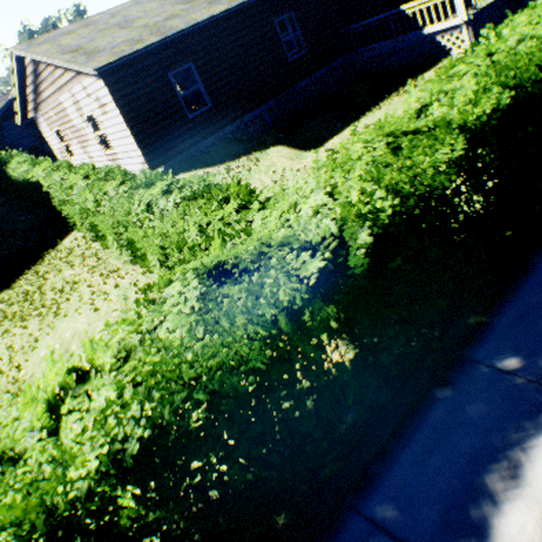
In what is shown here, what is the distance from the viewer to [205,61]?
13.8 meters

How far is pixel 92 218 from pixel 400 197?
7765 millimetres

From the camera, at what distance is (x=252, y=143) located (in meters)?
14.0

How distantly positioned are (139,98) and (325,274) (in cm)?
1106

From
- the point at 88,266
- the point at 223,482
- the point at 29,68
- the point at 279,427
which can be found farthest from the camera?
the point at 29,68

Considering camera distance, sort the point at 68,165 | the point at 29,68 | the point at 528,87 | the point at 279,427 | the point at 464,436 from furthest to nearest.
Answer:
the point at 29,68 > the point at 68,165 > the point at 528,87 > the point at 464,436 > the point at 279,427

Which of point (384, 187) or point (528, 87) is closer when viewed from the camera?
point (384, 187)

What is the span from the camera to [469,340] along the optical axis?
15.8ft

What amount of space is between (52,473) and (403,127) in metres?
4.88

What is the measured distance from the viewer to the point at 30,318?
927cm

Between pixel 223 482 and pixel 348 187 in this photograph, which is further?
pixel 348 187

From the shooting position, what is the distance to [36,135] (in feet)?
77.8

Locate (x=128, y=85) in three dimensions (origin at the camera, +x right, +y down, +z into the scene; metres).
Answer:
(-4.33, -5.62, 12.33)

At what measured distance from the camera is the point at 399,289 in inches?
169

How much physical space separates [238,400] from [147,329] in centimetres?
109

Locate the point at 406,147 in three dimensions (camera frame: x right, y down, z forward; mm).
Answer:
(1298, -1226, 4371)

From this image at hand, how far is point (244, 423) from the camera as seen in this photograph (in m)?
3.38

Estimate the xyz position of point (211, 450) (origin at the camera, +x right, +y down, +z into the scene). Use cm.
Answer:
(-42, 117, 309)

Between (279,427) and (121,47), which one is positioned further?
(121,47)

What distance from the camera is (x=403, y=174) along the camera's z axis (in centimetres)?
417

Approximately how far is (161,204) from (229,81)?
8.84 meters

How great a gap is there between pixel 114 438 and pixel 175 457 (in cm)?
42

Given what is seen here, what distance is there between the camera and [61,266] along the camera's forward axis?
10.8 meters
